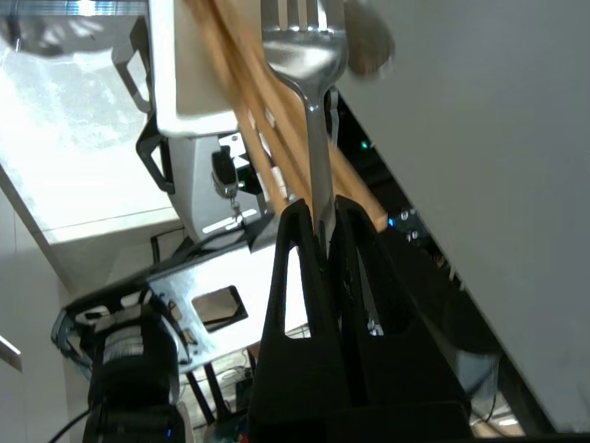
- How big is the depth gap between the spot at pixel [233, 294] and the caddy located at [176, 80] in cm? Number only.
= 27
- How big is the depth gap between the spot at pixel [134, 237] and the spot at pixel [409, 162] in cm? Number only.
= 92
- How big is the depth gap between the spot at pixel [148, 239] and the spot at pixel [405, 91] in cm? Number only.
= 94
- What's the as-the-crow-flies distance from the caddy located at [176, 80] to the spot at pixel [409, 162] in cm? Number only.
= 13
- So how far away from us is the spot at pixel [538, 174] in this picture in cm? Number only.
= 16
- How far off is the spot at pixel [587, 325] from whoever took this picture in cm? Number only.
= 15
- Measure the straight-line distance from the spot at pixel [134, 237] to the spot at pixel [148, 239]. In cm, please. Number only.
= 4
